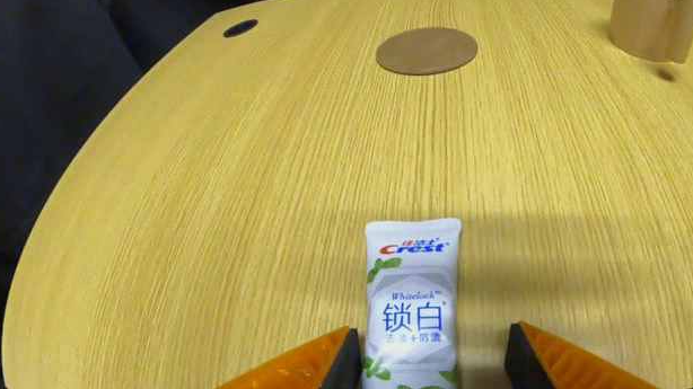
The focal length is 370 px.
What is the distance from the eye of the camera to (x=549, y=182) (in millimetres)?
168

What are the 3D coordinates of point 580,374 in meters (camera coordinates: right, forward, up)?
(0.065, 0.077, -0.063)

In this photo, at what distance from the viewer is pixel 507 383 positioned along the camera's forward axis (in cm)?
11.5

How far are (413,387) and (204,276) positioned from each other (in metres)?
0.135

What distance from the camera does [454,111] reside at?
221 mm

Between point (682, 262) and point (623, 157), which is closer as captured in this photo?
point (682, 262)

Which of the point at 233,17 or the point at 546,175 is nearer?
the point at 546,175

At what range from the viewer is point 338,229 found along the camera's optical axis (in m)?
0.188

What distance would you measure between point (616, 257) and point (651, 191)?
55 millimetres

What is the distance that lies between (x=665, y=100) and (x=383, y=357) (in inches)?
10.49

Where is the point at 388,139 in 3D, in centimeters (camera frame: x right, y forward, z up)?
(2.6, 22.0, 3.9)

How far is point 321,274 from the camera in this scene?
174mm

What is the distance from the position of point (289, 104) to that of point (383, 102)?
77 millimetres

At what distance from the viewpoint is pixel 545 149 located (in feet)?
0.596

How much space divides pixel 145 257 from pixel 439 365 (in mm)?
201

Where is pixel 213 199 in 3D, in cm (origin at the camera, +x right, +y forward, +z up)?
(-9.0, 22.9, -0.4)

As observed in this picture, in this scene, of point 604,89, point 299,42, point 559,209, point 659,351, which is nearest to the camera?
point 659,351

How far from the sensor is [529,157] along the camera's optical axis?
181 millimetres

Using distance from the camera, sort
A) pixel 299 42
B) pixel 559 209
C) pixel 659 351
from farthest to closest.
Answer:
pixel 299 42 > pixel 559 209 > pixel 659 351

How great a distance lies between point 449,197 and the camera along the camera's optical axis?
180 millimetres

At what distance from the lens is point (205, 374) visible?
0.154 meters

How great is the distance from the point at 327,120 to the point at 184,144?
131 millimetres
